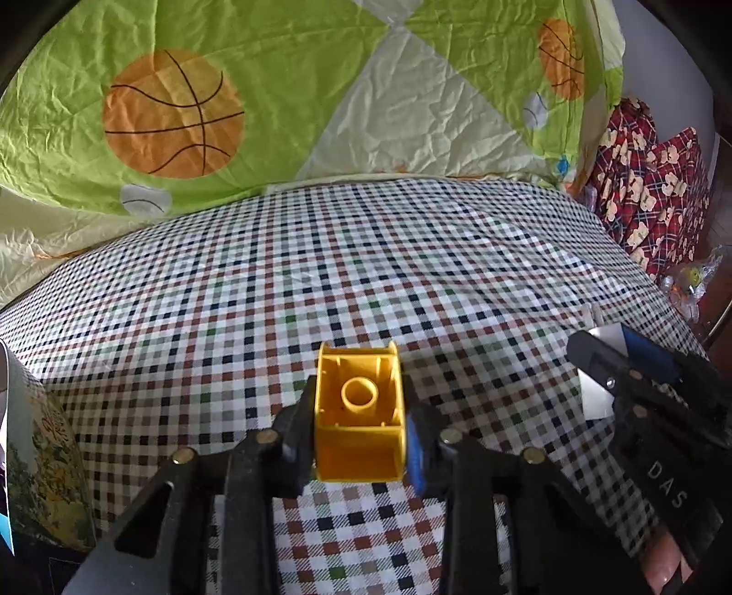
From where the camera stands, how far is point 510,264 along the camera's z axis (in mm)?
226

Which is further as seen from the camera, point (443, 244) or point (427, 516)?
point (443, 244)

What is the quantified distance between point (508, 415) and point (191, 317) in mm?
213

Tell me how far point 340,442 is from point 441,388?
7.3cm

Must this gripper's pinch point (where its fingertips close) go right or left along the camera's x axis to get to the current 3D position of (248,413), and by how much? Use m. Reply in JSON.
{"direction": "left", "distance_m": 0.057}

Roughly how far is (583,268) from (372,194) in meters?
0.256

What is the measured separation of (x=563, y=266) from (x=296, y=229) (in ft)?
0.903

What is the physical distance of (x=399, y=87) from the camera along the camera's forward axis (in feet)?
0.773

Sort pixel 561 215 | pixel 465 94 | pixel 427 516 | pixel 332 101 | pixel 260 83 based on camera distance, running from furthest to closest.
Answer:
pixel 561 215 → pixel 465 94 → pixel 332 101 → pixel 260 83 → pixel 427 516

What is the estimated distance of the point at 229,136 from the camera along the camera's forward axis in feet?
0.734

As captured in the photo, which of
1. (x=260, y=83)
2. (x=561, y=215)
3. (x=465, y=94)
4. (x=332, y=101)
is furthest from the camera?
(x=561, y=215)

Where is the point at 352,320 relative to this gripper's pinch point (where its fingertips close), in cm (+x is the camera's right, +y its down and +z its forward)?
(-0.3, -3.0, 4.7)

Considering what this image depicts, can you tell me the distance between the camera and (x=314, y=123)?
247 mm

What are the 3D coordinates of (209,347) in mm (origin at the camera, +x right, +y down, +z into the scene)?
(-94, 22, 159)

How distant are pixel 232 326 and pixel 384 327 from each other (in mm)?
100

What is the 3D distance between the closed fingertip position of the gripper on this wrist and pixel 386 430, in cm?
4.2

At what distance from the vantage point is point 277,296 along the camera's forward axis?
19.1 cm

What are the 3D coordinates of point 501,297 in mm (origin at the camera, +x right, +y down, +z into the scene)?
(111, -12, 196)

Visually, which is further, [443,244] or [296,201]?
[296,201]

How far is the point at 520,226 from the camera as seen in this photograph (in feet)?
0.904

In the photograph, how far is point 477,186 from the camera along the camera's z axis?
0.334 m

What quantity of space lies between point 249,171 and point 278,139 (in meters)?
0.049

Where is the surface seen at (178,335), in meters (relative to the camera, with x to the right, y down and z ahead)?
(-0.123, 0.016, 0.164)

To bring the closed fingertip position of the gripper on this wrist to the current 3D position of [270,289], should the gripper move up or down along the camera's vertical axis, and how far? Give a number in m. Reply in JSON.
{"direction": "up", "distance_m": 0.051}

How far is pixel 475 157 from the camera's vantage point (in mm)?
327

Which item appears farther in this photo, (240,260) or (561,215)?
(561,215)

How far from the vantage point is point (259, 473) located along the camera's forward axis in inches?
2.42
